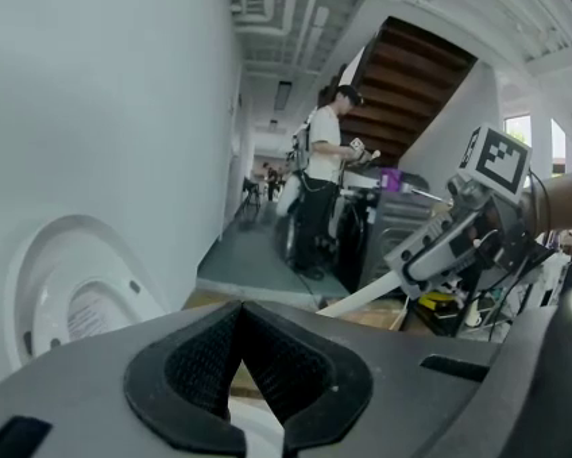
Need the farther of the spot at pixel <101, 211> and the spot at pixel <304, 81> from the camera.
The spot at pixel <304, 81>
Taking the spot at pixel <410, 285> as the closer one, how much farther is the spot at pixel <402, 85>?
1.82 metres
Depth of the spot at pixel <232, 29> from the viewer?
1.29 metres
Could you figure out which of the spot at pixel <188, 343> and the spot at pixel <391, 160> is farther away?
The spot at pixel <391, 160>
